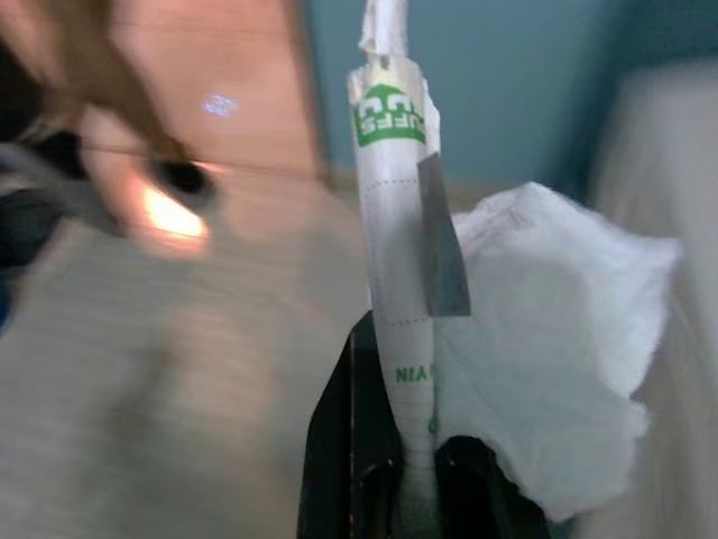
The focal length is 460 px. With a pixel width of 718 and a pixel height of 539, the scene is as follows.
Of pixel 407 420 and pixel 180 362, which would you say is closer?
pixel 407 420

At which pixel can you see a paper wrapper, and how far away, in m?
[396, 258], 0.068 m

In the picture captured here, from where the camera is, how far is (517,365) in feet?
0.258

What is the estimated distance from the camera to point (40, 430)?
2.759 ft

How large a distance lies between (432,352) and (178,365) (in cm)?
92.8

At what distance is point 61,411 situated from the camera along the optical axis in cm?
85.7

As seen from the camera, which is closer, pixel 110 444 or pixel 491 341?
pixel 491 341

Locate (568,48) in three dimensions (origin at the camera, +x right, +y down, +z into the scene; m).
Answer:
(0.364, -0.374, 0.789)

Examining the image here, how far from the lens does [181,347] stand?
3.025ft

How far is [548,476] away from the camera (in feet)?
0.226

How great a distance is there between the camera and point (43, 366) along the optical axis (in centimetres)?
90.3

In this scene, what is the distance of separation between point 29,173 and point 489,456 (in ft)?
3.654

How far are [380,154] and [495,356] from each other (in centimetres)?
3.9

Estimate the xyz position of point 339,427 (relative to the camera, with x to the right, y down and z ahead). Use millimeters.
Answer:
(-3, 24, 68)

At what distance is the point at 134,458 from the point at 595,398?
92.8 centimetres

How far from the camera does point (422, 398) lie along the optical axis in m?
0.069

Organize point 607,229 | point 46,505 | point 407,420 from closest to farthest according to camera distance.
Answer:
point 407,420
point 607,229
point 46,505

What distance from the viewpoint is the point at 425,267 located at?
0.068 m
